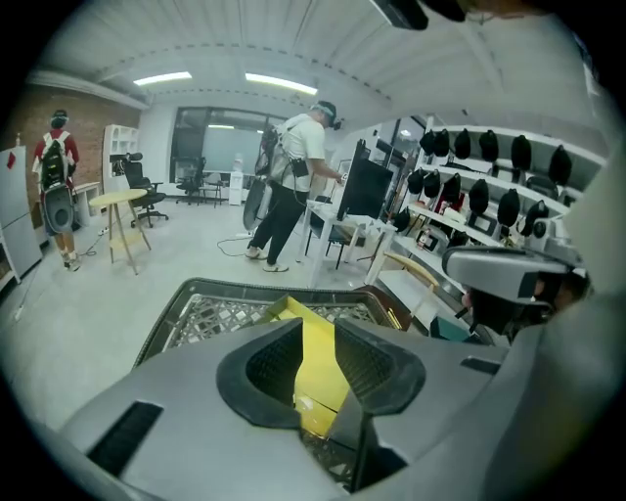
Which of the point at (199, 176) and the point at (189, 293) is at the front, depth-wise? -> The point at (189, 293)
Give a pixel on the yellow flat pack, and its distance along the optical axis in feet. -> (318, 368), 0.8 ft
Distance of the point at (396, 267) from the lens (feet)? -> About 7.0 ft
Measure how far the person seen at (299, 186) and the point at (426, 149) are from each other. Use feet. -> About 4.1 ft
